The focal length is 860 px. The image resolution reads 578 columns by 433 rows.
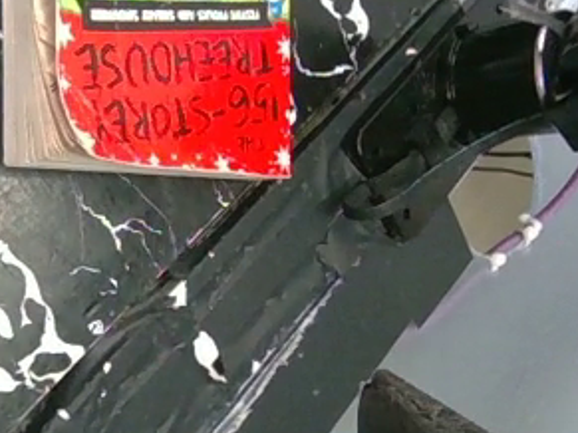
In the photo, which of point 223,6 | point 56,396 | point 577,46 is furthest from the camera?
point 577,46

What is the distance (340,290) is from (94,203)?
150 mm

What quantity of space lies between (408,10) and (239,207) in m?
0.157

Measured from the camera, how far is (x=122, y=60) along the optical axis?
1.032 ft

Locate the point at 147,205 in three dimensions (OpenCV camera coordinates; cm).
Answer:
(-6.0, -0.4, 35.8)

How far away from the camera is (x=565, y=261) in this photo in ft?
1.952

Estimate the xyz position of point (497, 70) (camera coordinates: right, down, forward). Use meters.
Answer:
(0.103, -0.073, 0.458)

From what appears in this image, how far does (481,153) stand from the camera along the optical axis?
1.696 ft

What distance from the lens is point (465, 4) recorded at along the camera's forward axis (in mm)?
520

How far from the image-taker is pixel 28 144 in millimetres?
300

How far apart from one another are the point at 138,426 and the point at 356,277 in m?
0.147

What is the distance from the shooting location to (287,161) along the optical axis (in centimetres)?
38.7

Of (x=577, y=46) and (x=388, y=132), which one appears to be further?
(x=388, y=132)

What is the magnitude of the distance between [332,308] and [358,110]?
103 mm

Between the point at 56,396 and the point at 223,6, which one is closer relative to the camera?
the point at 56,396

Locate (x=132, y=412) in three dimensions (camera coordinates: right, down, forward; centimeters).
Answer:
(-6.6, 8.2, 35.1)

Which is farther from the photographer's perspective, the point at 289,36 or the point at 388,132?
the point at 388,132

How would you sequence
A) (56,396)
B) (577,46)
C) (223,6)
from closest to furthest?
(56,396) < (223,6) < (577,46)

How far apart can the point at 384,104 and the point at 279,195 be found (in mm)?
82

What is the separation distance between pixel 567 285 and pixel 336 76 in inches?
9.92

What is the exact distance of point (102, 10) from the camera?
1.010 ft

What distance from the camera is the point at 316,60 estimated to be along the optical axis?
0.432 m

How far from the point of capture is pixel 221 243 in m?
0.389
